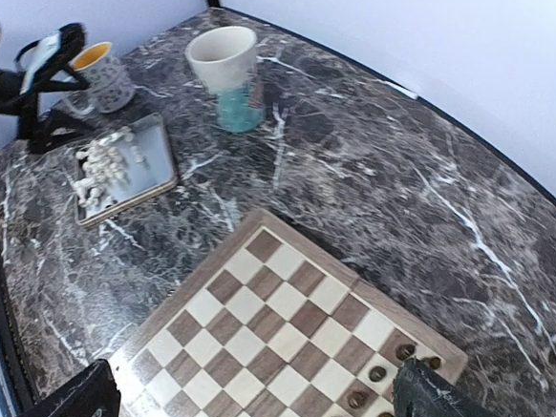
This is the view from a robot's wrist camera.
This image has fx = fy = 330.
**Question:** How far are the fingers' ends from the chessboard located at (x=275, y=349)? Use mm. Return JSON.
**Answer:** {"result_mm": 217}

